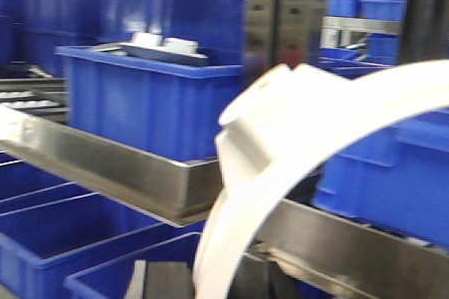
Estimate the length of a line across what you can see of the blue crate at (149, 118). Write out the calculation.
Real span: about 14.8 cm
Endpoints: (149, 151), (150, 61)
Apparent span = sqrt((150 - 149)^2 + (151 - 61)^2) = 90 px
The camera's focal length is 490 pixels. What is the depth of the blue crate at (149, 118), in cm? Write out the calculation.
Depth = focal length * real span / apparent span = 490 * 14.8 / 90 = 80.6 cm
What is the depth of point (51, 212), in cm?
177.5
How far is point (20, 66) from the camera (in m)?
1.677
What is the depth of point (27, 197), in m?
1.833
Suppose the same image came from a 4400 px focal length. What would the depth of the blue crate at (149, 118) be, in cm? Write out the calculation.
Depth = focal length * real span / apparent span = 4400 * 14.8 / 90 = 723.6 cm
